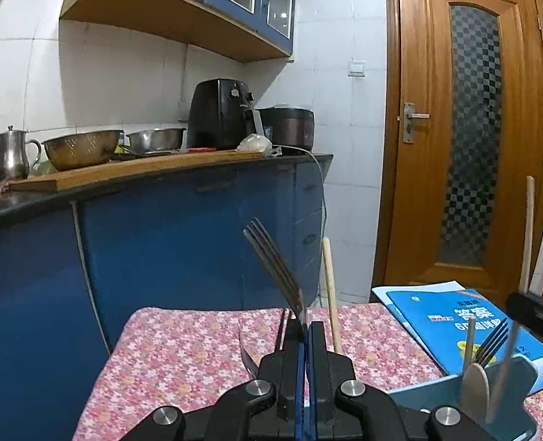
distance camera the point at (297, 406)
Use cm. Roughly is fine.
Its depth is about 7 cm.
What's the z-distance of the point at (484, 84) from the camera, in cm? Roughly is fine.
Looks like 100 cm.
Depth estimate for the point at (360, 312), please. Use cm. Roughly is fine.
Its depth is about 42 cm.
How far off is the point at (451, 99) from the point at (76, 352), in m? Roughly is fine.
1.49 m
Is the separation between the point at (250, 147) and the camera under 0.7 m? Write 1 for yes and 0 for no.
0
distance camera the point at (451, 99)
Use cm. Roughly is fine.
The point at (451, 99) sits about 107 cm away.
